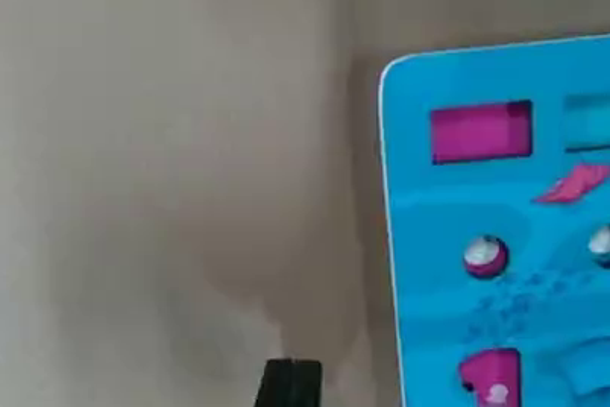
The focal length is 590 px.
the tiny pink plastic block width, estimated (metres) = 0.013
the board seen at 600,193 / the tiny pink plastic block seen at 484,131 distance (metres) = 0.034
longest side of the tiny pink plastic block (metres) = 0.024
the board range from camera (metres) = 0.150
